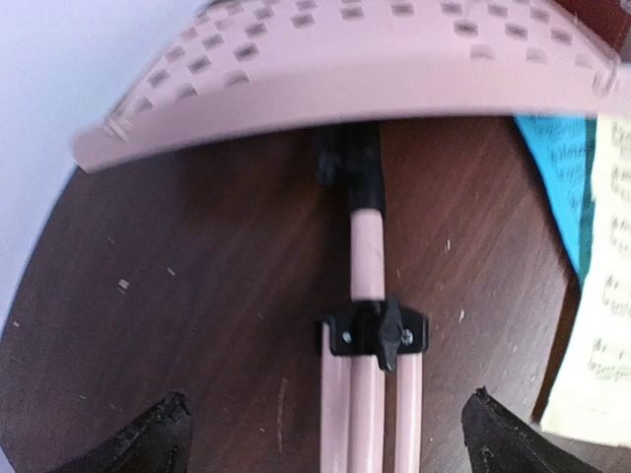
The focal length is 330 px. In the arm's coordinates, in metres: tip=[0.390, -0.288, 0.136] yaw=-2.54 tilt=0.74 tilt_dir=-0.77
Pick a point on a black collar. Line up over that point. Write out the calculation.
Black collar: pixel (380, 333)
Where the gripper would land: (351, 389)
Error right in the picture: about 0.014 m
Error up in the picture: about 0.027 m
Picture right, in the arm's axes = (cos(yaw), sin(yaw)) = (cos(-2.54), sin(-2.54)) = (-0.824, -0.566)
Picture up, in the arm's axes = (-sin(yaw), cos(yaw)) = (0.566, -0.824)
Move = error right * picture right + error up * picture up = 0.014 * (-0.824, -0.566) + 0.027 * (0.566, -0.824) = (0.004, -0.030) m
Target = tip + move = (0.390, -0.288) + (0.004, -0.030) = (0.394, -0.318) m
Distance to move = sqrt(0.004^2 + (-0.030)^2) = 0.030 m
Already lined up (within 0.02 m)? 0.030 >= 0.02, so no
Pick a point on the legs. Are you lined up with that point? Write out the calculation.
Legs: pixel (367, 415)
Where the gripper would land: (351, 389)
Error right in the picture: about 0.007 m
Error up in the picture: about -0.012 m
Picture right, in the arm's axes = (cos(yaw), sin(yaw)) = (cos(-2.54), sin(-2.54)) = (-0.824, -0.566)
Picture up, in the arm's axes = (-sin(yaw), cos(yaw)) = (0.566, -0.824)
Move = error right * picture right + error up * picture up = 0.007 * (-0.824, -0.566) + (-0.012) * (0.566, -0.824) = (-0.013, 0.006) m
Target = tip + move = (0.390, -0.288) + (-0.013, 0.006) = (0.377, -0.282) m
Distance to move = sqrt((-0.013)^2 + 0.006^2) = 0.014 m
Lined up (within 0.02 m)? 0.014 < 0.02, so yes
